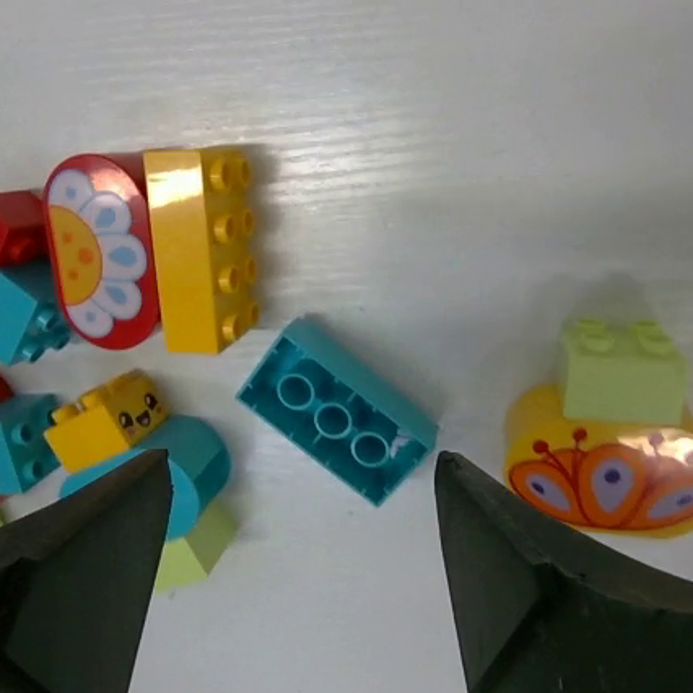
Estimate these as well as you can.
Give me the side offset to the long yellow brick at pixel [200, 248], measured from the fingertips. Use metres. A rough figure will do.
The left-right offset of the long yellow brick at pixel [200, 248] with respect to the end effector is 0.03 metres left.

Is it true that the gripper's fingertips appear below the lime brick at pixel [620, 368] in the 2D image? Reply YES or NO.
YES.

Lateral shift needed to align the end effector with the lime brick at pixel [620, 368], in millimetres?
I need to move sideways to line up with the lime brick at pixel [620, 368], and the move is 89 millimetres right.

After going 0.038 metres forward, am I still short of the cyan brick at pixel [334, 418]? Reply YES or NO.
YES

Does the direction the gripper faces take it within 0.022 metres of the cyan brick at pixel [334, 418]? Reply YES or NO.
NO

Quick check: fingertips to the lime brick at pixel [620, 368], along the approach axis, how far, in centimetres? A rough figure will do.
In the pointing direction, the distance still to close between the jaws and the lime brick at pixel [620, 368] is 4 centimetres.

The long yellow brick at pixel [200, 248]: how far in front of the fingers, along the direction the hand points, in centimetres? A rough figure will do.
Ignoring sideways offset, the long yellow brick at pixel [200, 248] is ahead of the fingertips along the gripper's axis by 8 centimetres.

